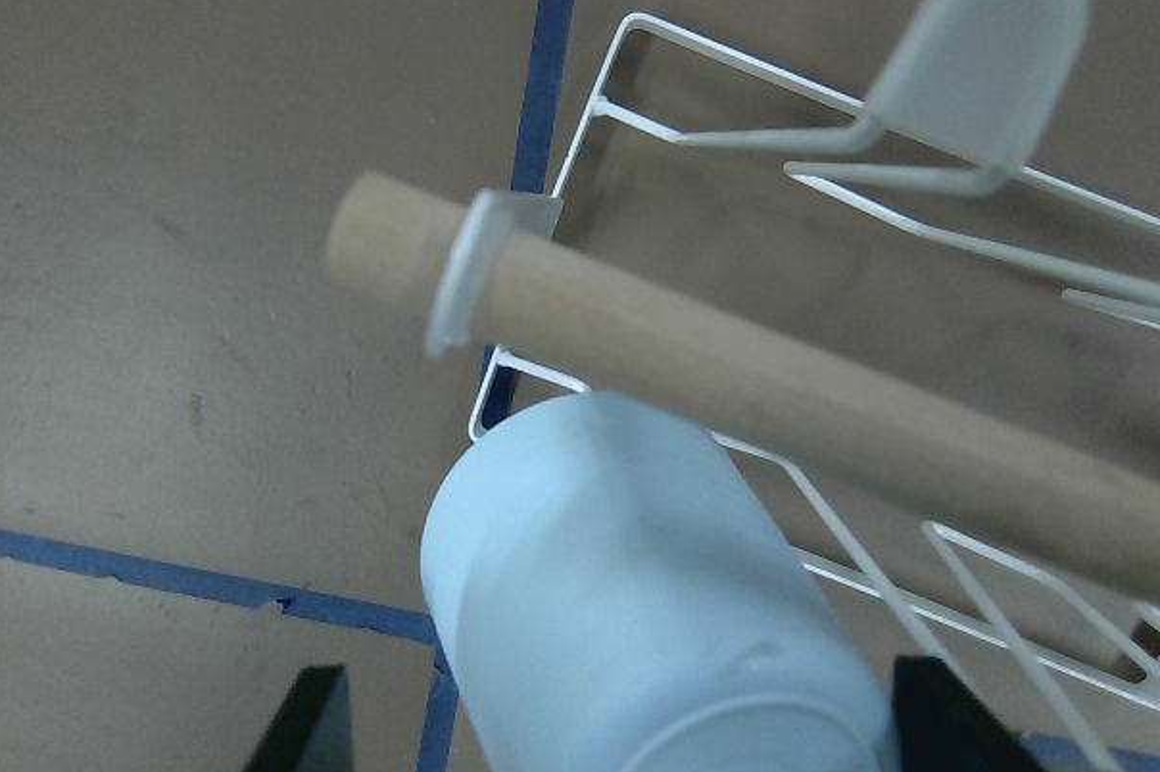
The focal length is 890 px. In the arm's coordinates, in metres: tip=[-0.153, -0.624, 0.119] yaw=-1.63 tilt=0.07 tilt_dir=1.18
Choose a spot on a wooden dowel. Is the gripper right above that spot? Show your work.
Wooden dowel: pixel (794, 377)
Going straight down, the gripper lands at: (614, 680)
Offset right in the image: about 0.020 m
Offset up in the image: about 0.060 m
Image right, in the arm's axes = (cos(yaw), sin(yaw)) = (cos(-1.63), sin(-1.63)) = (-0.059, -0.998)
Image up, in the arm's axes = (-sin(yaw), cos(yaw)) = (0.998, -0.059)
Move = offset right * image right + offset up * image up = 0.020 * (-0.059, -0.998) + 0.060 * (0.998, -0.059) = (0.059, -0.024) m
New position = tip + move = (-0.153, -0.624) + (0.059, -0.024) = (-0.094, -0.648) m
Length of the move = sqrt(0.059^2 + (-0.024)^2) = 0.064 m
Lined up (within 0.02 m)? 0.064 >= 0.02, so no
